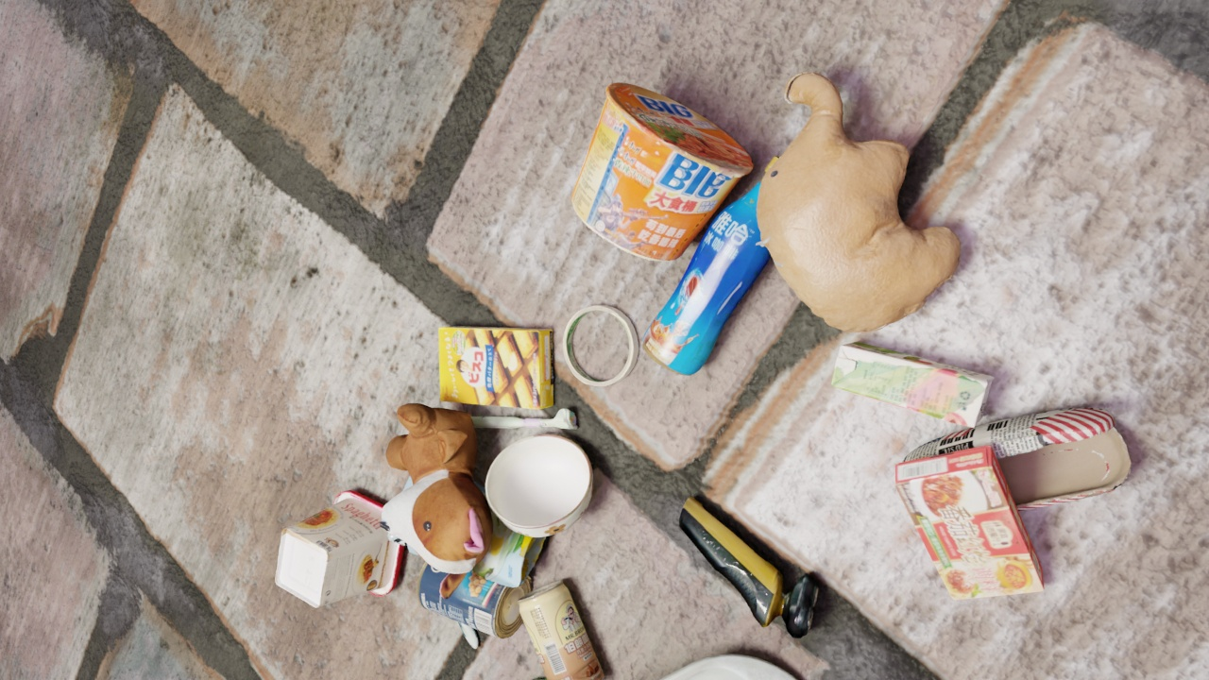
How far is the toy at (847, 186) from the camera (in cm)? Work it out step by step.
Endpoints: (789, 81), (919, 309)
Physical span ≈ 22.2 cm
Apparent span = sqrt((919 - 789)^2 + (309 - 81)^2) = 262 px
Focal length ≈ 870 px
Depth = focal length * physical span / apparent span = 870 * 22.2 / 262 = 73.7 cm
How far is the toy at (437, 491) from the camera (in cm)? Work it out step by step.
Endpoints: (456, 410), (445, 597)
Physical span ≈ 20.0 cm
Apparent span = sqrt((456 - 445)^2 + (597 - 410)^2) = 187 px
Depth = focal length * physical span / apparent span = 870 * 20.0 / 187 = 93.0 cm
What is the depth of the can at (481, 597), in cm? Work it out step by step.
Endpoints: (419, 595), (518, 610)
Physical span ≈ 11.4 cm
Apparent span = sqrt((518 - 419)^2 + (610 - 595)^2) = 100 px
Depth = focal length * physical span / apparent span = 870 * 11.4 / 100 = 99.2 cm
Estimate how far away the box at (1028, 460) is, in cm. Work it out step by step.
Endpoints: (903, 460), (1113, 418)
Physical span ≈ 17.2 cm
Apparent span = sqrt((1113 - 903)^2 + (460 - 418)^2) = 214 px
Depth = focal length * physical span / apparent span = 870 * 17.2 / 214 = 69.9 cm
